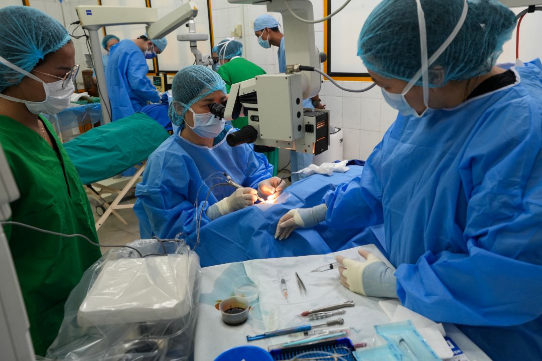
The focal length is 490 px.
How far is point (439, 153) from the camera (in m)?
1.007
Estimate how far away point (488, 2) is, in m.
0.933
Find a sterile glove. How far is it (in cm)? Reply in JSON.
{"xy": [368, 276], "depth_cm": 104.2}
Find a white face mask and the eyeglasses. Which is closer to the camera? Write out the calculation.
White face mask: at (402, 103), depth ≈ 103.1 cm
Eyeglasses: at (66, 76), depth ≈ 128.3 cm
Depths: 103.1 < 128.3
Closer to the camera: white face mask
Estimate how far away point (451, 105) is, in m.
1.009
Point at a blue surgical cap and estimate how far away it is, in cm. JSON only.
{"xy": [193, 88], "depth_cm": 157.8}
